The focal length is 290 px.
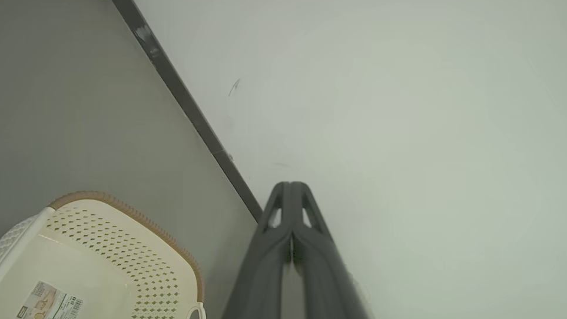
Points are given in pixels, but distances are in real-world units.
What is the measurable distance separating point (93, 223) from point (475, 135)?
0.88 m

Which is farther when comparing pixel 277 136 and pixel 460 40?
pixel 277 136

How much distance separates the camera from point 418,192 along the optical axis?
0.87 meters

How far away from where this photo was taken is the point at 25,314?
404mm

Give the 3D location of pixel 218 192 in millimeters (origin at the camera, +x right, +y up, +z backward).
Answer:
(-207, -109, -933)

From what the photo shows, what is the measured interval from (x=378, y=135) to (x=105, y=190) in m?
0.68

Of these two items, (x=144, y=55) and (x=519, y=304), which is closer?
(x=144, y=55)

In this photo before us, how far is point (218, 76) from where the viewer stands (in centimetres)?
81.1

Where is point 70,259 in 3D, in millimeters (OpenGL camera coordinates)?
(-362, -170, -484)

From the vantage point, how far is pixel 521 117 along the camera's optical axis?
684 mm

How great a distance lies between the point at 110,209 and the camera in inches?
17.06

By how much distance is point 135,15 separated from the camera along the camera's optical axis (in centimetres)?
75.7

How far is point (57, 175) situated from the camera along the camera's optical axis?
1.697ft

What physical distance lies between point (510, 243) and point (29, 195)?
4.198 ft

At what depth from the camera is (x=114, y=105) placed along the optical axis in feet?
2.18

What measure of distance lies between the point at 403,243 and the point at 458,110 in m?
0.52

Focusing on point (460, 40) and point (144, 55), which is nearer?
point (460, 40)

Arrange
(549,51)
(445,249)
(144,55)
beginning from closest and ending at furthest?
(549,51)
(144,55)
(445,249)

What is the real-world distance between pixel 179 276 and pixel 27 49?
1.644ft

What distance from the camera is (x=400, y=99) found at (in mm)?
736

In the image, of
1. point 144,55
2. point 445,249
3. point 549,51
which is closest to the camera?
point 549,51

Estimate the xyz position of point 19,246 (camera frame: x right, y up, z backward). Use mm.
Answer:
(-269, -89, -288)
